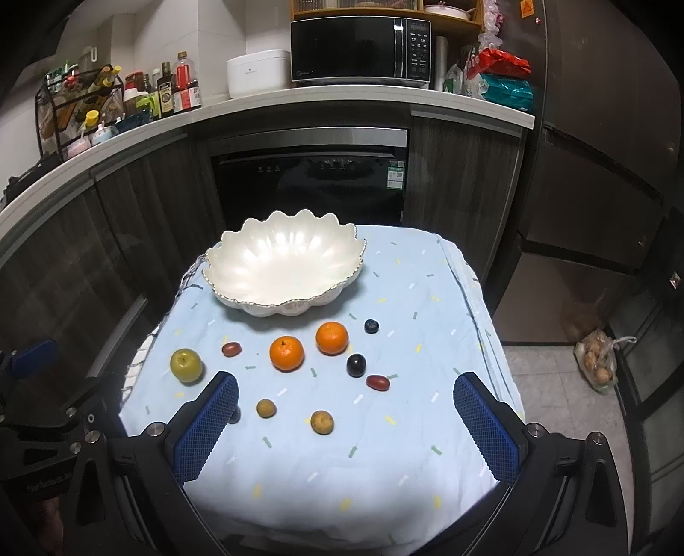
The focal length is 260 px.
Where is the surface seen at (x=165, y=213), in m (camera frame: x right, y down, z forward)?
(-0.494, -0.225, 0.570)

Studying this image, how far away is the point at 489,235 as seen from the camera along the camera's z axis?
0.72 m

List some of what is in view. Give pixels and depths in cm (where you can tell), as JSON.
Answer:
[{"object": "dark dishwasher", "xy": [308, 188], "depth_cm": 71.3}, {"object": "empty white scalloped bowl", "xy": [240, 248], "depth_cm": 49.1}, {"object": "green apple", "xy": [185, 365], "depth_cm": 29.3}, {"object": "light blue cloth", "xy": [342, 470], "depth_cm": 23.6}, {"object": "kitchen counter", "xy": [299, 94], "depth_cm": 49.6}, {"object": "microwave", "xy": [359, 49]}]

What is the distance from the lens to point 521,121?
1.439ft

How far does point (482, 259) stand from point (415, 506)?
78.0 centimetres

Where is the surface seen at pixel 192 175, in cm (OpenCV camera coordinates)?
(-47.5, -37.0, 65.0)

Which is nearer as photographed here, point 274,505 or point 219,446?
point 274,505

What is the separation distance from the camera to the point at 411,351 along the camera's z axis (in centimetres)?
35.2

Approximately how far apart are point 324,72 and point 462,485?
39.57 inches

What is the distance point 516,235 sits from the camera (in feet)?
2.09

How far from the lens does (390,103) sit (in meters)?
0.52

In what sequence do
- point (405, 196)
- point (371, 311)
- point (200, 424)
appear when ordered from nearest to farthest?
1. point (200, 424)
2. point (371, 311)
3. point (405, 196)

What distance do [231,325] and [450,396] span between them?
33.9 centimetres

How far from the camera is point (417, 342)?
36.3 centimetres

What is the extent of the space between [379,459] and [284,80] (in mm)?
1079

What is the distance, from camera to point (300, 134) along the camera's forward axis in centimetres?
59.9

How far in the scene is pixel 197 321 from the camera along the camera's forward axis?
396mm

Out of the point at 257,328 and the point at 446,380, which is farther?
the point at 257,328
